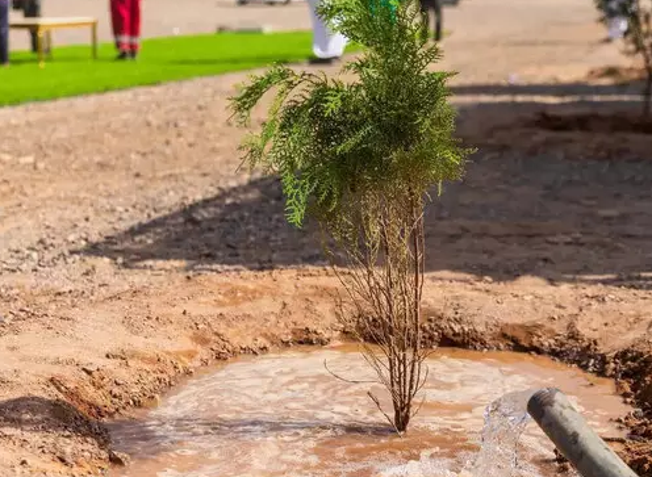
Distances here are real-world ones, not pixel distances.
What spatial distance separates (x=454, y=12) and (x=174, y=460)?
34.2 m

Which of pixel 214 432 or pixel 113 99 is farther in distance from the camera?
pixel 113 99

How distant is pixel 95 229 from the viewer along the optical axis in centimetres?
958

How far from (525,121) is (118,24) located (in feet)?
24.0

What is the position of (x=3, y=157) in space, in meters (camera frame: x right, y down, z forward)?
(-2.80, -0.71, 12.07)

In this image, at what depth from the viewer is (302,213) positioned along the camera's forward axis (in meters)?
5.42

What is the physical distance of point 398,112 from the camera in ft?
17.7

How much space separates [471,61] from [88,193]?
12.5 meters

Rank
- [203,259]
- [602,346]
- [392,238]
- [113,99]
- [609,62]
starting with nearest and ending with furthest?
[392,238]
[602,346]
[203,259]
[113,99]
[609,62]

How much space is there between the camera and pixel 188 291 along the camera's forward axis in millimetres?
7932

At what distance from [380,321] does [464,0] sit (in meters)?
43.7

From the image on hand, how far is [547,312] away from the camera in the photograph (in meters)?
7.70

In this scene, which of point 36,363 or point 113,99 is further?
point 113,99

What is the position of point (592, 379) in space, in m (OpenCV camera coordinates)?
(1.36, 0.72, 7.06)

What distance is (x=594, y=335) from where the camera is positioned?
7426 mm

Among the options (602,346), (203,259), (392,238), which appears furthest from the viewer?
(203,259)

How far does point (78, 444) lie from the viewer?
18.9 feet

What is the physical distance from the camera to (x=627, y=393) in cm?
681

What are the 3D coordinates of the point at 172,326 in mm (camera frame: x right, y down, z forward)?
(-812, 467, 7364)

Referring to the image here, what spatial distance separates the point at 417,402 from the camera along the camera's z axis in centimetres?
672

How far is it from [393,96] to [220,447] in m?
1.80

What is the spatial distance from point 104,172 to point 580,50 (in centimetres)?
1589
